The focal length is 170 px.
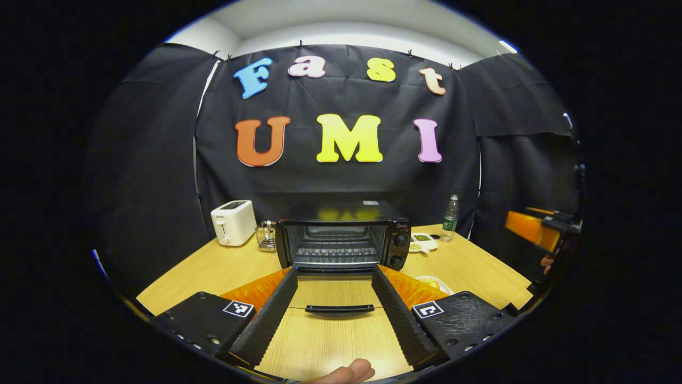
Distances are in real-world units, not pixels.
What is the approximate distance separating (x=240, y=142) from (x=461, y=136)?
1.297 metres

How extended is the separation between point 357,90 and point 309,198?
729 mm

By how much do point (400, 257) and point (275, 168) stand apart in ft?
2.365

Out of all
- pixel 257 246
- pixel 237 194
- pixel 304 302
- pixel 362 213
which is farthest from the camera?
pixel 237 194

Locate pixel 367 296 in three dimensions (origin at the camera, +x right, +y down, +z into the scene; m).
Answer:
(0.070, 0.271, 0.336)

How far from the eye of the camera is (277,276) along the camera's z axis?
120 mm

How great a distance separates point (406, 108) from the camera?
79.4cm

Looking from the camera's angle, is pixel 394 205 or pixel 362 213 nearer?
pixel 362 213

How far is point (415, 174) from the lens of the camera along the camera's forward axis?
2.755 ft

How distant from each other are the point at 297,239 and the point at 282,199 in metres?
0.405

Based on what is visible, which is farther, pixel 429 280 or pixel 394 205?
pixel 394 205

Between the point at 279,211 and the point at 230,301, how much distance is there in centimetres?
81.2

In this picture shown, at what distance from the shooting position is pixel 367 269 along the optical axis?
0.409m

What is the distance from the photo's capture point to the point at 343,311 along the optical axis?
9.45 inches

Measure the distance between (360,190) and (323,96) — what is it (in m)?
0.616

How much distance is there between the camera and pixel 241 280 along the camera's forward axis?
1.180ft

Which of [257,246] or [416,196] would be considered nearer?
[257,246]

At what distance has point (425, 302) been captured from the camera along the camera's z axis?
72 mm

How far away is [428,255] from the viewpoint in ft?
1.601

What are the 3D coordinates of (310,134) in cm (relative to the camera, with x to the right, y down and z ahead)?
(-13.9, -35.0, 80.2)

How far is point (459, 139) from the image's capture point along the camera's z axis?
802mm

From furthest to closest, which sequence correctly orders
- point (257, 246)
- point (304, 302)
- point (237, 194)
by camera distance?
point (237, 194) > point (257, 246) > point (304, 302)

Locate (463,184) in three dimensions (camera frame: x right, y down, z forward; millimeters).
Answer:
(743, -78, 808)
